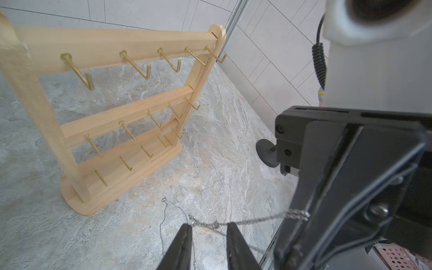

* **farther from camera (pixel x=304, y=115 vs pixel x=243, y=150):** Pixel x=243, y=150.
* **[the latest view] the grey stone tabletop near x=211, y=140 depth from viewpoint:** 19.0 inches.
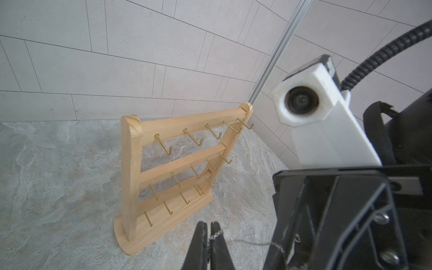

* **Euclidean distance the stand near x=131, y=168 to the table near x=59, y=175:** 12.2 inches.
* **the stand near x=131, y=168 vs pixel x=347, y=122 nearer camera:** Pixel x=347, y=122.
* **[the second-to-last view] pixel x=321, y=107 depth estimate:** 4.4 inches.
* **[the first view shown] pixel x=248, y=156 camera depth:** 20.7 inches.
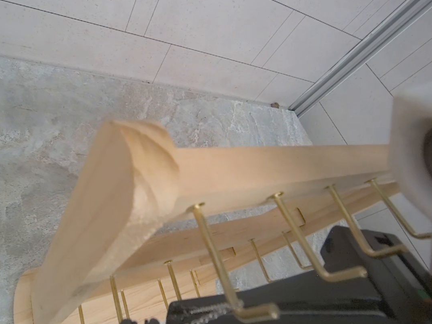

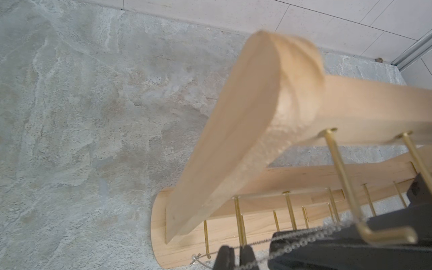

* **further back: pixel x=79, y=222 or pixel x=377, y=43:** Pixel x=377, y=43.
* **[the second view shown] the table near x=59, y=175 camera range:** 13.5 inches.
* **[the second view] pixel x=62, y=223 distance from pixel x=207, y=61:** 23.5 inches.
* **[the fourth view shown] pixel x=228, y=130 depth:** 3.0 inches.
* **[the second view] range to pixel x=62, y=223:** 11.4 inches.
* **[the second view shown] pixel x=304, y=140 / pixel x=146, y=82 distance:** 20.8 inches.
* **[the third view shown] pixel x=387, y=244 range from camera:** 5.7 inches.
